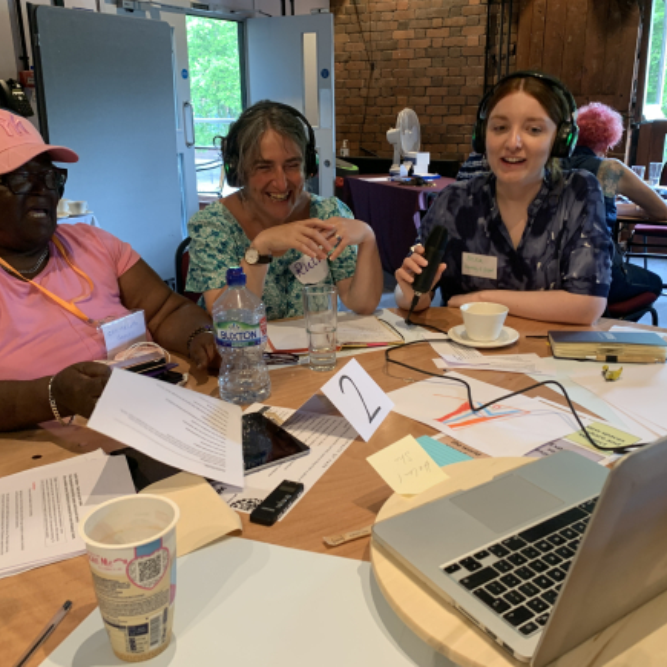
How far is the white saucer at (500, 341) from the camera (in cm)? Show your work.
Opposite edges: (448, 334), (519, 337)
True size parallel to the image plane: about 17.5 cm
Size in the image = sqrt((519 - 448)^2 + (337 - 334)^2) = 71 px
Focal length: about 600 px
Distance from the camera = focal length * true size / size in the image = 600 * 17.5 / 71 = 147.9 cm
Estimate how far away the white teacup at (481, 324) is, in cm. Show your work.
Opposite edges: (460, 309), (508, 309)
True size parallel to the image plane: about 11.5 cm
Size in the image = 508 - 460 = 48 px
Distance from the camera = focal length * true size / size in the image = 600 * 11.5 / 48 = 143.8 cm
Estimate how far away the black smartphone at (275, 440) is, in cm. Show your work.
Opposite edges: (242, 447), (309, 447)
True size parallel to the image plane: about 11.3 cm
Size in the image = 309 - 242 = 67 px
Distance from the camera = focal length * true size / size in the image = 600 * 11.3 / 67 = 101.2 cm
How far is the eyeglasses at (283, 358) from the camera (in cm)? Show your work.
Opposite edges: (263, 358), (299, 359)
True size parallel to the image plane: about 8.2 cm
Size in the image = sqrt((299 - 263)^2 + (359 - 358)^2) = 36 px
Distance from the camera = focal length * true size / size in the image = 600 * 8.2 / 36 = 136.7 cm
